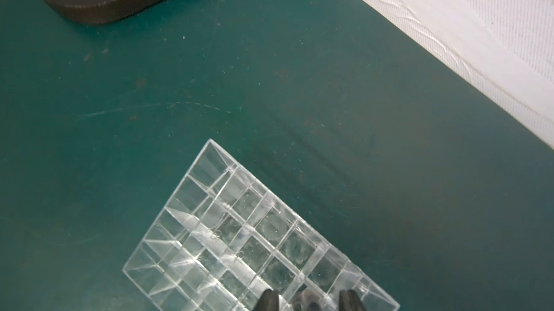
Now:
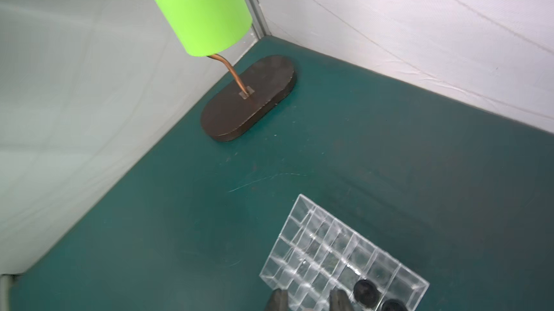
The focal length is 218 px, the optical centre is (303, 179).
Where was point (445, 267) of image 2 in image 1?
[396, 260]
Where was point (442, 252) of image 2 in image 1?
[394, 241]
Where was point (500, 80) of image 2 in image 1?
[488, 41]
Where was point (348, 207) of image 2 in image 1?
[287, 170]
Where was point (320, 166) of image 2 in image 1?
[252, 103]
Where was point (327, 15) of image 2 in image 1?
out of view
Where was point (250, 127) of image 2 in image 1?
[138, 13]
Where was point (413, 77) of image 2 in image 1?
[391, 10]
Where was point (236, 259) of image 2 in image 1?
[84, 237]
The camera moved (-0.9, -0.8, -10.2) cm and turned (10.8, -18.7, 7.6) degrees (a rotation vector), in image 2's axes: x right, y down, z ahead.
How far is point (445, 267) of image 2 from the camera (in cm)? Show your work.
Same point in image 1: (396, 260)
Lens distortion: small
Without the rotation = (396, 260) rotated by (-10.8, 18.7, -7.6) degrees = (534, 316)
Parallax in x = 534 - 445 = 89 px
Pixels from centre = 534 - 303 = 231 px
Depth = (focal length × move right - pixels from centre × move ahead) / parallax = (218 × (-0.9) - 231 × (-10.2)) / 89 = (-196.2 - (-2356.2)) / 89 = 2160 / 89 = 24.3 cm
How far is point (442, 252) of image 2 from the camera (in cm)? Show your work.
Same point in image 1: (394, 241)
Lens distortion: small
Without the rotation = (394, 241) rotated by (-10.8, 18.7, -7.6) degrees = (523, 288)
Parallax in x = 523 - 442 = 81 px
Pixels from centre = 523 - 303 = 220 px
Depth = (focal length × move right - pixels from centre × move ahead) / parallax = (218 × (-0.9) - 220 × (-10.2)) / 81 = (-196.2 - (-2244)) / 81 = 2047.8 / 81 = 25.3 cm
